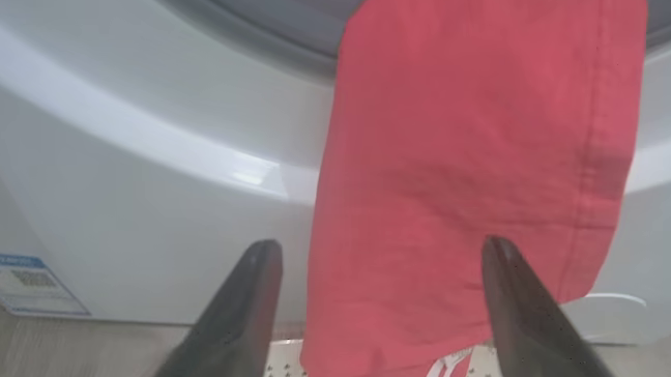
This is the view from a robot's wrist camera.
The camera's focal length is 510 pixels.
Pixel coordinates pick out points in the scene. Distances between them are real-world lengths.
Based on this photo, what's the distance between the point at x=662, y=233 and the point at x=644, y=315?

roughly 15.2 cm

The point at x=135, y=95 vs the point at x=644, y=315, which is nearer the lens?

the point at x=135, y=95

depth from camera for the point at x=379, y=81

roughly 23.1 cm

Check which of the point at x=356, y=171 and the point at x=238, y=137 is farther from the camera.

the point at x=238, y=137

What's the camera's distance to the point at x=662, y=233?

roughly 31.4 cm

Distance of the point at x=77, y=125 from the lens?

roughly 27.1 cm

